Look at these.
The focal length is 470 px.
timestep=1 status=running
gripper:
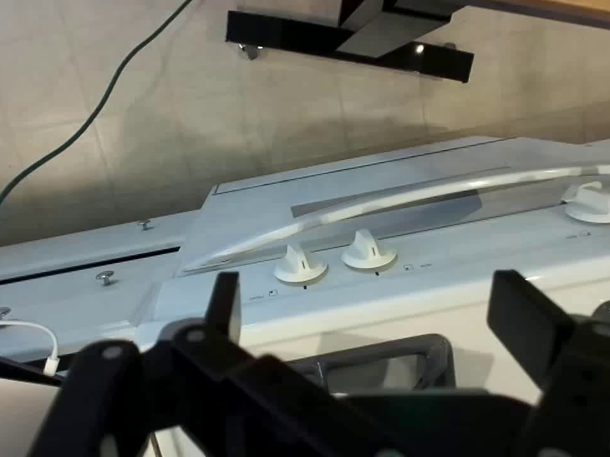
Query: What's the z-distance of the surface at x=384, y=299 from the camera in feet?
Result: 1.5
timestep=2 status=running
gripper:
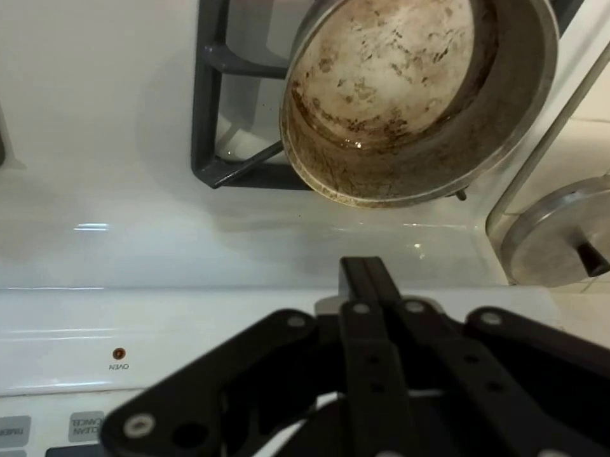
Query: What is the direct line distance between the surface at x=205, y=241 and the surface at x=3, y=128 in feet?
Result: 0.6
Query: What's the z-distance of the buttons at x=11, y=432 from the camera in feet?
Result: 0.8
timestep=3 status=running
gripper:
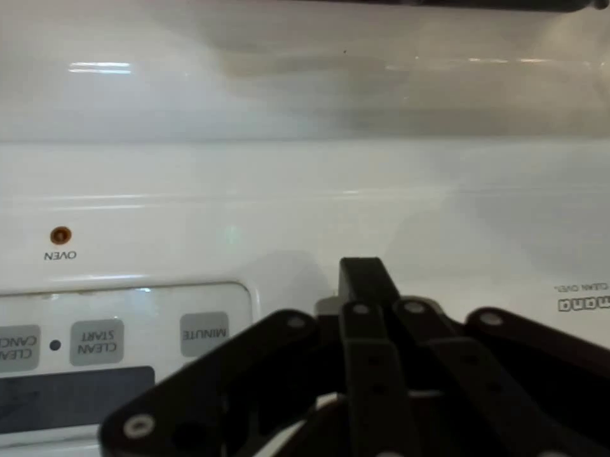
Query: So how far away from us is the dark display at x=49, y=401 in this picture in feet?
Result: 0.5
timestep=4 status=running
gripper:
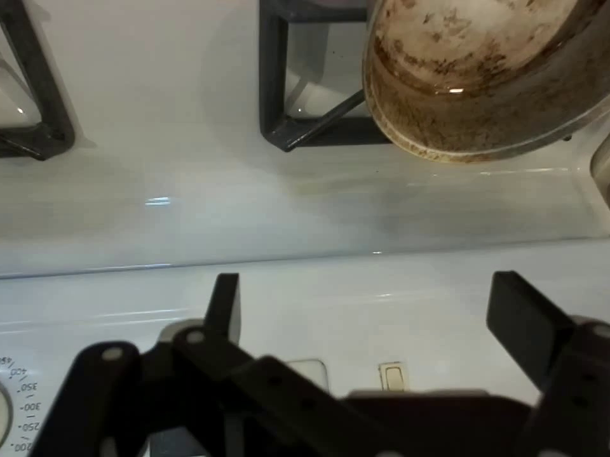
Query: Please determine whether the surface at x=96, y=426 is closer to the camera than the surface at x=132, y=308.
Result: yes
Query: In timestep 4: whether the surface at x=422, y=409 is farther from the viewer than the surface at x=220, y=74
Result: no
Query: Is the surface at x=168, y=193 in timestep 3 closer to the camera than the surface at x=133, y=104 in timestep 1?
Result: yes
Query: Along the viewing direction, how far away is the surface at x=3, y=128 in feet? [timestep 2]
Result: 1.1
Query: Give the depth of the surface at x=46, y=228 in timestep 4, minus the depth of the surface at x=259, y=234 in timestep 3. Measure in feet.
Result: 0.6
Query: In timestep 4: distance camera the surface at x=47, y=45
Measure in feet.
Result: 0.9
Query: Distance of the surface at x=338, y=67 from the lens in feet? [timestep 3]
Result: 1.0
